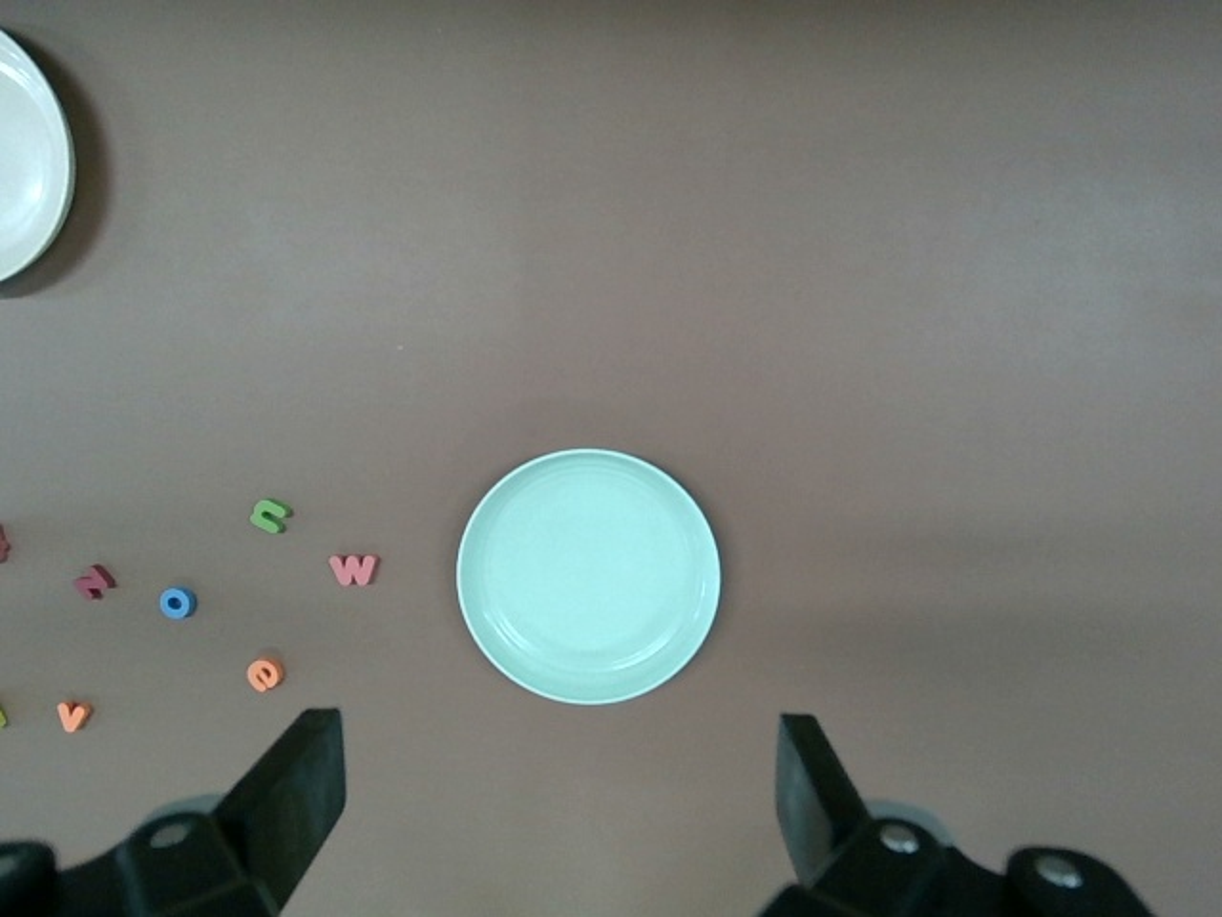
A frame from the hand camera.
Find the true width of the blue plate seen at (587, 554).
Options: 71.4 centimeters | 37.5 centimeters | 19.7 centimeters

19.7 centimeters

